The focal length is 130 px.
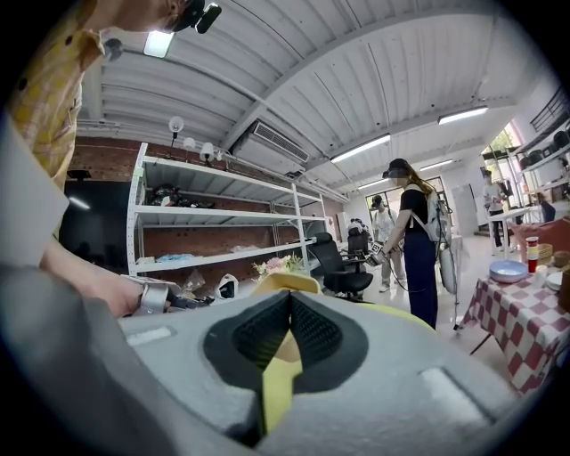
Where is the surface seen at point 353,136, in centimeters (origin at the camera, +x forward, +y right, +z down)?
(249.7, 147.8, -197.7)

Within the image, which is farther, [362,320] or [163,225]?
[163,225]

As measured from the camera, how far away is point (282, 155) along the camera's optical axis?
2.45m

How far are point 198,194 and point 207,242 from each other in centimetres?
69.6

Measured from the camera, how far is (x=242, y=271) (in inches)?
79.35

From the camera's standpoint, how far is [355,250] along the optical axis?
284.0 cm

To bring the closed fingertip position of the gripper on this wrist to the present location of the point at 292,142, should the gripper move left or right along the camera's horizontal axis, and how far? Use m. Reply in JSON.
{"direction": "right", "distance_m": 0.131}

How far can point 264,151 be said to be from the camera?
2.25m

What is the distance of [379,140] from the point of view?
203.8 centimetres

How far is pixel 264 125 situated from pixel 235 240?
1.85 meters

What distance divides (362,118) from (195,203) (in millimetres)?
3066

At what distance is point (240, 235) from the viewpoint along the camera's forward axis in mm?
2153

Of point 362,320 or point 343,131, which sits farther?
point 343,131

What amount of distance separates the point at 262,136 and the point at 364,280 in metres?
2.57

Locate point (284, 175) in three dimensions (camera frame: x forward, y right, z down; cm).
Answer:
(329.2, -5.1, -128.4)

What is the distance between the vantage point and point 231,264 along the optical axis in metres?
1.88

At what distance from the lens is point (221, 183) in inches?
62.05

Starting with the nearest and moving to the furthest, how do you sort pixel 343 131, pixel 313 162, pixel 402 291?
1. pixel 402 291
2. pixel 343 131
3. pixel 313 162

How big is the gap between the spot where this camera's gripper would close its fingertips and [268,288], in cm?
19.5

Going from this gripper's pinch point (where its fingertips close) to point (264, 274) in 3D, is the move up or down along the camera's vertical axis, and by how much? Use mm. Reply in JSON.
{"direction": "down", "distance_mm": 127}

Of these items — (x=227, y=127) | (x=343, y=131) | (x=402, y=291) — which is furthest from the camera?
(x=343, y=131)

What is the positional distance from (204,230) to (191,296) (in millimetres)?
1030

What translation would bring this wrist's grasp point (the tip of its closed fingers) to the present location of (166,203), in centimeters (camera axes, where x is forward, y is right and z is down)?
(83.2, -103.4, -24.5)

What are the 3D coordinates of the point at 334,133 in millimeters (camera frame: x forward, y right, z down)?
(2390, 993, -1920)

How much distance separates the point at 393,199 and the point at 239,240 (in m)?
6.87

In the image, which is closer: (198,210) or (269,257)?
(198,210)

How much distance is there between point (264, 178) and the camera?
2.88 meters
